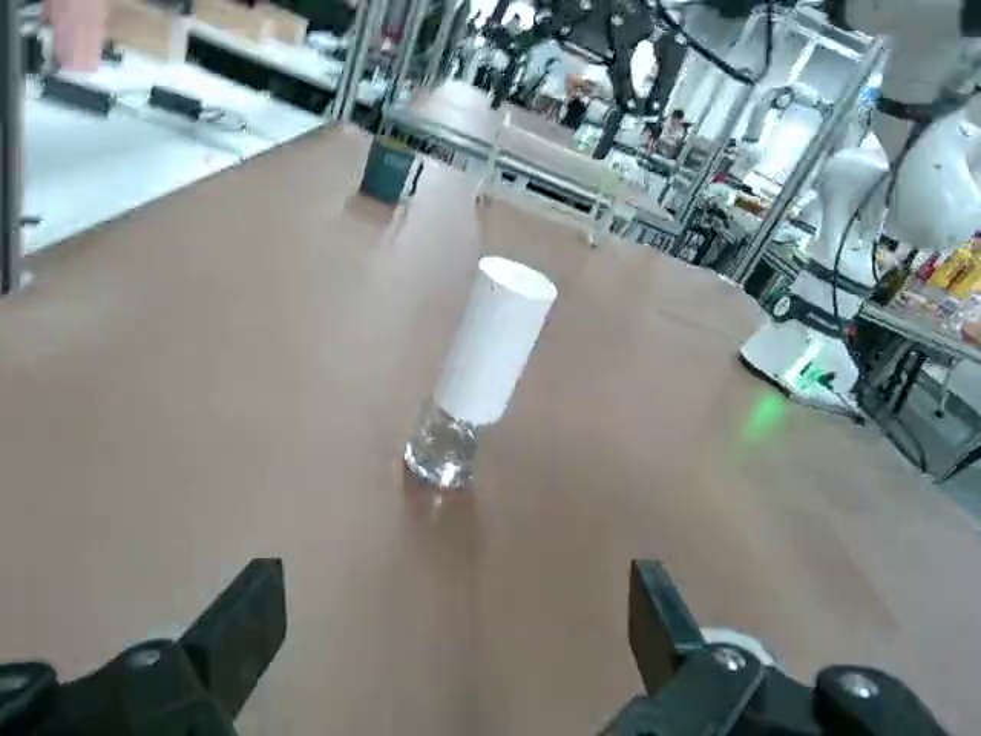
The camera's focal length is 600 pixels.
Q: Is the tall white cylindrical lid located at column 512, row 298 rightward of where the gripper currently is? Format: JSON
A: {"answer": true}
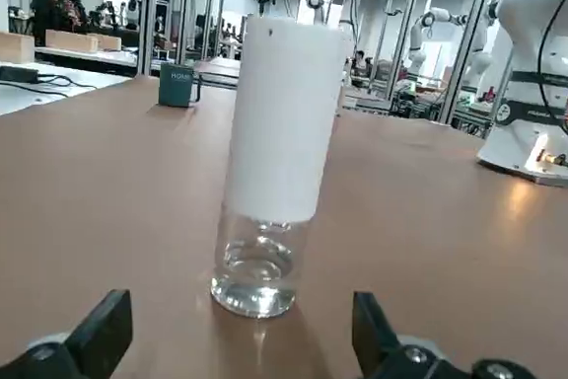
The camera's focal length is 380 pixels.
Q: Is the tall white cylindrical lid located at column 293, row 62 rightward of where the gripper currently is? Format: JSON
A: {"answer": true}
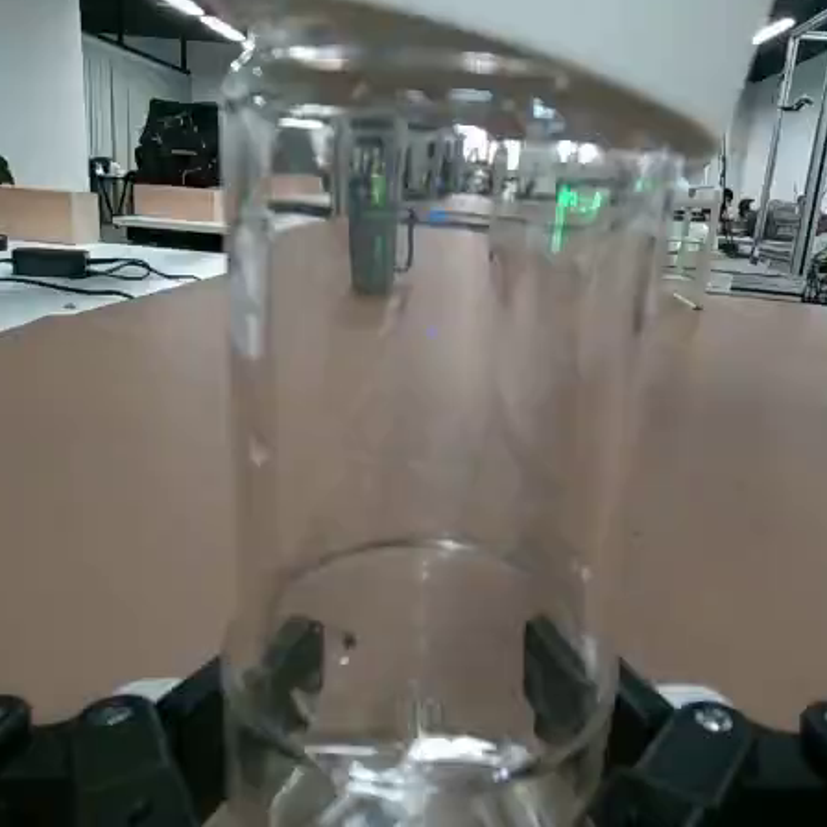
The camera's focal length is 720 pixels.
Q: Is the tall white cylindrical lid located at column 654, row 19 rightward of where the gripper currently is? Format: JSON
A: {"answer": true}
